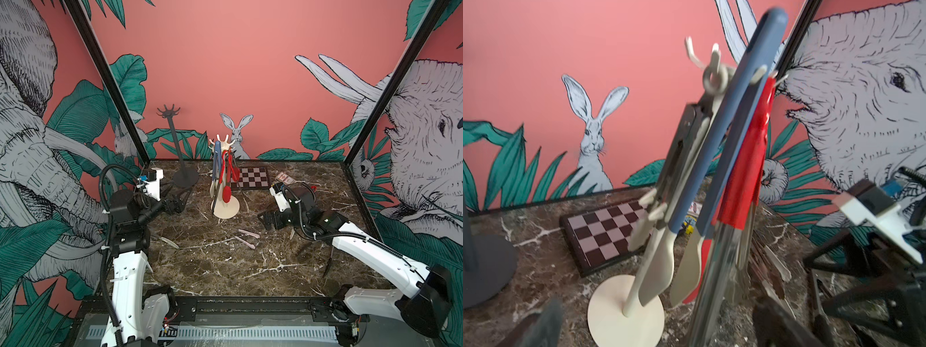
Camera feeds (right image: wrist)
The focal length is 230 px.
Prompt: Depth estimate for pixel (533, 232), please.
Response: about 440 mm

Prompt: Now determine: the red sleeve seen at (743, 176) or pixel (854, 261), which is farther from the camera?
Response: pixel (854, 261)

Prompt: Which one is deeper in the image, pixel (916, 334) or pixel (525, 218)?
Response: pixel (525, 218)

Prompt: What is the distance between the camera and pixel (722, 216)?
Response: about 209 mm

Prompt: Is pixel (561, 192) further back in the scene than pixel (712, 310)?
Response: yes

Prompt: Give an estimate of the distance between the red sleeve seen at (743, 176) and pixel (712, 310).
Response: about 115 mm

